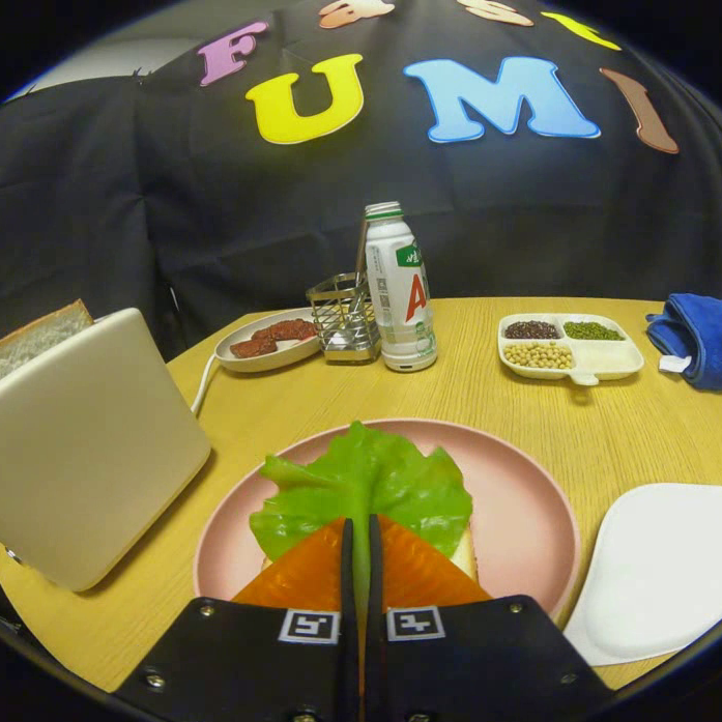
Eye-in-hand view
If two balls were rolled at equal speed straight from the camera, one to the bottle at column 398, row 278 and one to the lettuce leaf, which object would be hit first, the bottle at column 398, row 278 or the lettuce leaf? The lettuce leaf
Once the picture is rotated 180 degrees, which would have the larger top-origin y pixel value, the bottle at column 398, row 278 or the lettuce leaf? The bottle
Would the pink plate at column 526, row 535 get closer to the centre if the camera's view shifted right? Yes
If this photo were flipped upside down, would the lettuce leaf appear below the bottle at column 398, row 278? No
